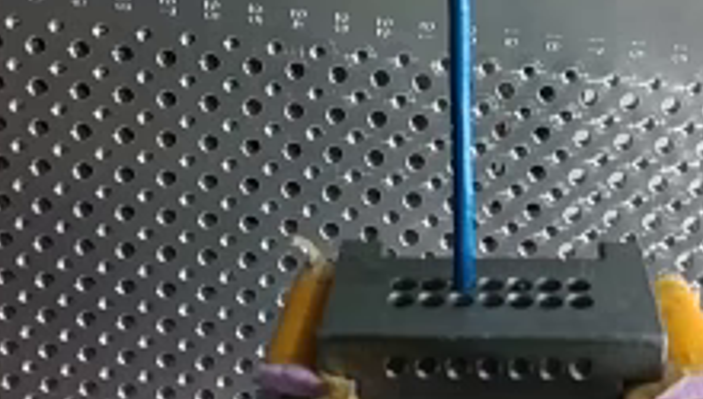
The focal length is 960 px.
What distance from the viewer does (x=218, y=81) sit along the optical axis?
0.465 m

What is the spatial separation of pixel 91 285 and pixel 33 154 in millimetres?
73

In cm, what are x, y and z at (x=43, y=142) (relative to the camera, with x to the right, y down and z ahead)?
(-14.6, -2.8, 48.6)

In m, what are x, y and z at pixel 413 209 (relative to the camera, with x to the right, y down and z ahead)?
(0.031, 0.005, 0.476)

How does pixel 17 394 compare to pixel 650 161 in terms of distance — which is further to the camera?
pixel 17 394

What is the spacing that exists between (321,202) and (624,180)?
150mm

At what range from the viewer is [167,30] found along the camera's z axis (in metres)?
0.459

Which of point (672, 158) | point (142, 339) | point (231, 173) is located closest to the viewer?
point (672, 158)

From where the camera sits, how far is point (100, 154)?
1.596ft

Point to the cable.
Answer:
(461,71)

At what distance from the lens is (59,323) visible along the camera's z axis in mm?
520

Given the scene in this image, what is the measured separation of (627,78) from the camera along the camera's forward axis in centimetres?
44.0

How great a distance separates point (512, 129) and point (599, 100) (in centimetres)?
4.4

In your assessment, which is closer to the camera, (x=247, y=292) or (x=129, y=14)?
(x=129, y=14)

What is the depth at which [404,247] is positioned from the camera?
1.590ft

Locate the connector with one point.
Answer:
(487, 323)

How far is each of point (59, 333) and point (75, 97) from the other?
0.418ft

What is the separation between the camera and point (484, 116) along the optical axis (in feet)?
1.496

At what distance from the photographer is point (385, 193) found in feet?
1.558
